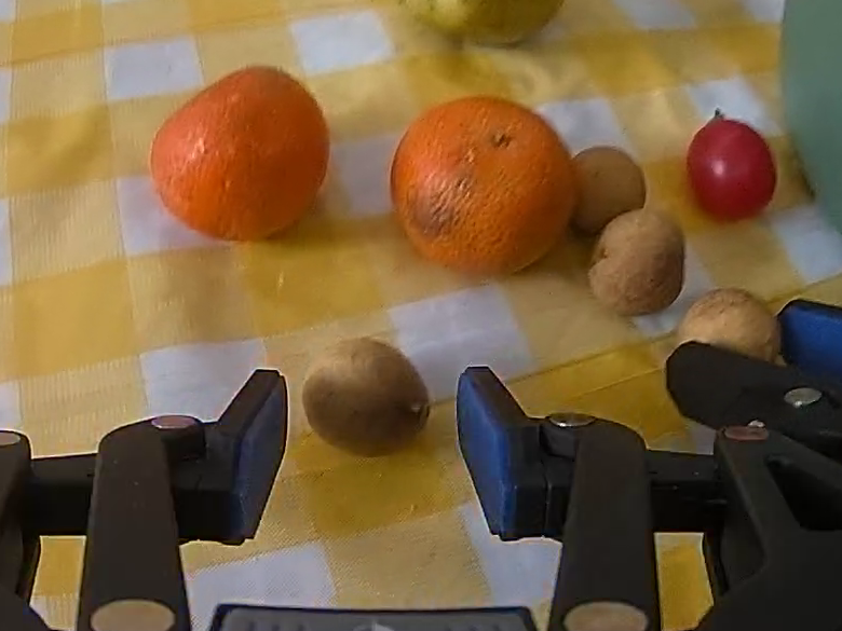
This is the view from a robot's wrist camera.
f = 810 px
[INFO] true width of the small round brown fruit at (365, 398): 25 millimeters
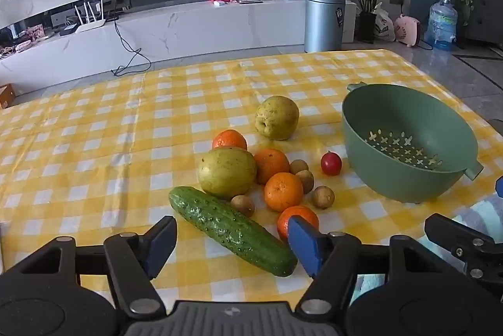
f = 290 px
[INFO] true width of the cucumber: 36 millimeters
